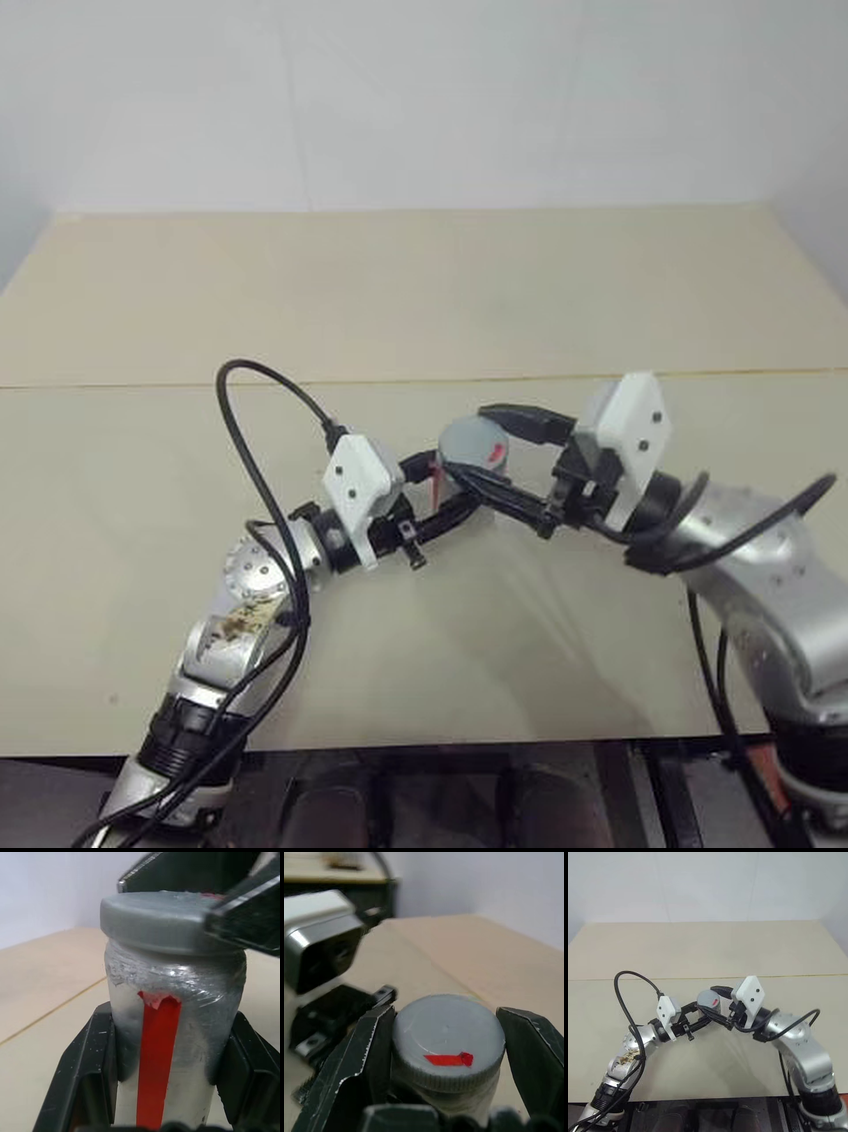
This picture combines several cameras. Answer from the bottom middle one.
**Does the round grey lid near (x=446, y=1027) measure wider than 4 inches across? Answer yes or no.**
No

**Please report the distance between the lens and the round grey lid near (x=446, y=1027). No need to be exact.**
Around 4 inches

